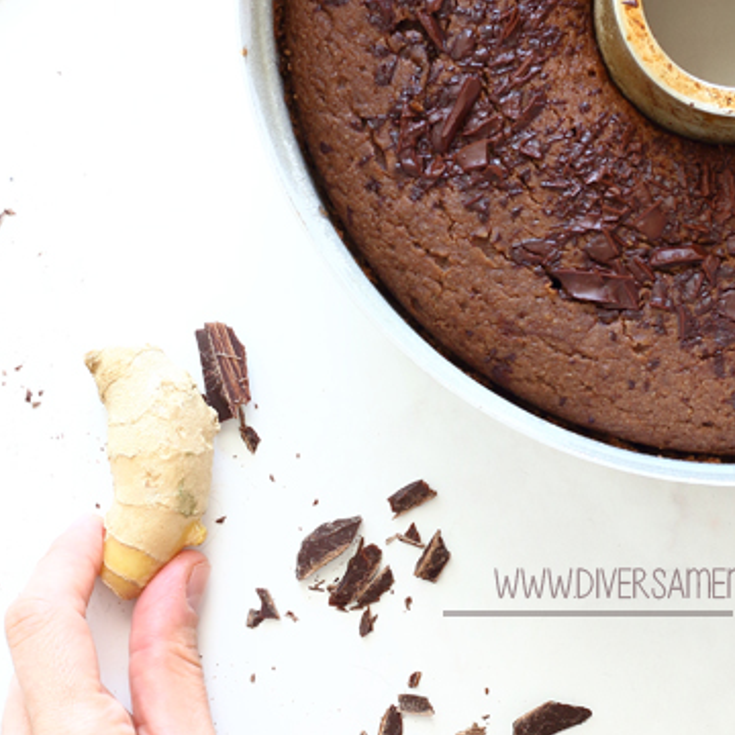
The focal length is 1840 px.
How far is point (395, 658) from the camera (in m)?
0.534
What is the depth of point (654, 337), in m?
0.449
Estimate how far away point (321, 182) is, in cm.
45.2
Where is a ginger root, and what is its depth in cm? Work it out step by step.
Position in the image: (152, 462)
Endpoints: (141, 591), (152, 348)
Span in pixels = sqrt((152 - 141)**2 + (591 - 348)**2) = 243 px
Real span ~ 6.8 cm
Distance from the camera = focal length * real span / span in pixels = 1840 * 6.8 / 243 = 51.5 cm
